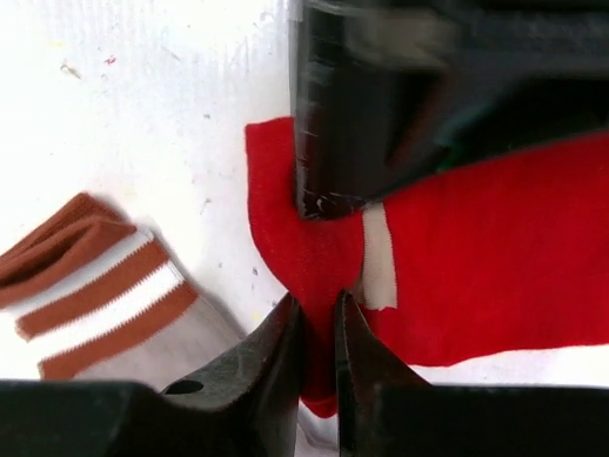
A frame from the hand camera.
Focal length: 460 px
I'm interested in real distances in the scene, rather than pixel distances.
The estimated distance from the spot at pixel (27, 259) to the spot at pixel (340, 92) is 130 mm.
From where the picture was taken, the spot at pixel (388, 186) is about 124 mm away.
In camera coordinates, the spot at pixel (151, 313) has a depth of 175 mm.
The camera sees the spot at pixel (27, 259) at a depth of 160 mm.
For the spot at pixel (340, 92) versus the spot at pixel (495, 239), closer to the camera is the spot at pixel (340, 92).
